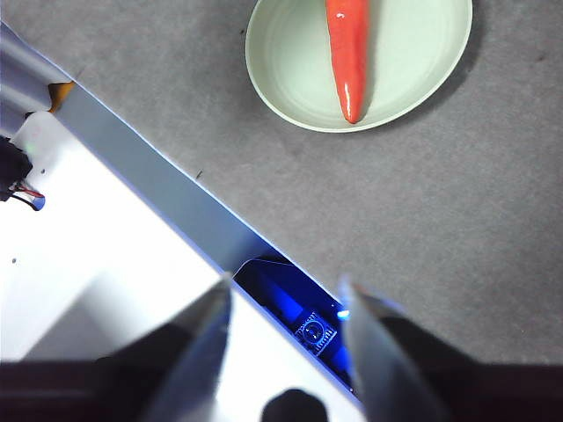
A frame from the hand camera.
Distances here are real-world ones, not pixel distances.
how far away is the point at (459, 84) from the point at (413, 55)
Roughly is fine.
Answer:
0.05 m
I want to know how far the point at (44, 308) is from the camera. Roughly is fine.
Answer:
0.41 m
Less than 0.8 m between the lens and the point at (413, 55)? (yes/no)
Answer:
Yes
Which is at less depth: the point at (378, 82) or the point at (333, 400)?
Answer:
The point at (333, 400)
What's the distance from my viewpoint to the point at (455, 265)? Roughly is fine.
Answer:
0.30 m
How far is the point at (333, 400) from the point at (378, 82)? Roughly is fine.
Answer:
0.27 m
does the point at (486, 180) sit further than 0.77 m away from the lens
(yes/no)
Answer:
No
